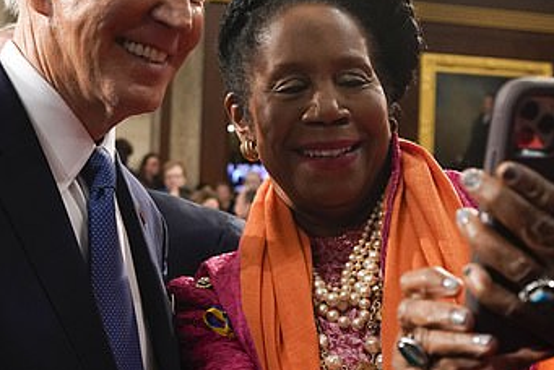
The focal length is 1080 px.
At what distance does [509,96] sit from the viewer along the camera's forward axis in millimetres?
1097

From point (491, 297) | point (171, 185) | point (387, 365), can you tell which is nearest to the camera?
point (491, 297)

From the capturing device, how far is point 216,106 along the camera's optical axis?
11.4m

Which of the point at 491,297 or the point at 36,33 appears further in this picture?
the point at 36,33

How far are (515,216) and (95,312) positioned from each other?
749mm

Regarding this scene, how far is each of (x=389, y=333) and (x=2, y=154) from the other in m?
0.64

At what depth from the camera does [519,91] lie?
110 centimetres

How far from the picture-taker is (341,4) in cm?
178

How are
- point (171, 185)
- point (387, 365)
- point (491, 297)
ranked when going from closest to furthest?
point (491, 297) < point (387, 365) < point (171, 185)

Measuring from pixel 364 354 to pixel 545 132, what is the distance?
0.67m

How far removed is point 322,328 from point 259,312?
0.34ft

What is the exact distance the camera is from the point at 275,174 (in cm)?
178

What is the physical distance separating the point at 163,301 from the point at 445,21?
11095 mm

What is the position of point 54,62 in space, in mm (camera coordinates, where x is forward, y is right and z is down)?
(1751, -365, -201)

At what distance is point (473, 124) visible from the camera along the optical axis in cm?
1239

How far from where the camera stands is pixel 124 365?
5.43ft

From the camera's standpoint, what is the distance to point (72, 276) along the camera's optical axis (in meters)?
1.58

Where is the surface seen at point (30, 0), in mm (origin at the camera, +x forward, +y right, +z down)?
(1782, -413, -309)

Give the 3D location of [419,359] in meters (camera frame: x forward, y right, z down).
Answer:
(1.19, 0.15, 0.19)

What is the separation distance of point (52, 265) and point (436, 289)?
2.09 feet

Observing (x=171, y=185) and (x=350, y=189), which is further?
(x=171, y=185)

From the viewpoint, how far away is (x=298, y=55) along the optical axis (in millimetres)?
1721

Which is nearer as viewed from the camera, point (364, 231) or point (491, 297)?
point (491, 297)
